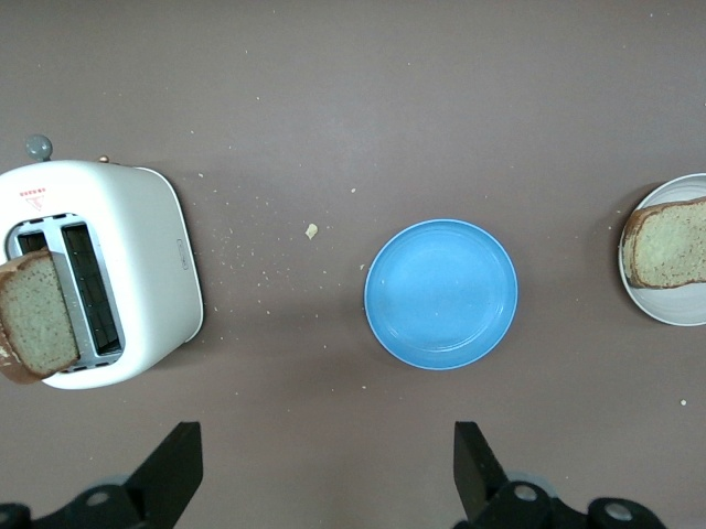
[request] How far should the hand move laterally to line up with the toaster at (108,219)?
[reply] Left by 22.0 centimetres.
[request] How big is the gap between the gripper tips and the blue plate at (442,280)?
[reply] 42.1 centimetres.
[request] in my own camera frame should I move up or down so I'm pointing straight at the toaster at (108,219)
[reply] Up.
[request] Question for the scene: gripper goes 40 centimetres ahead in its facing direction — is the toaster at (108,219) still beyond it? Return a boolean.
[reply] False
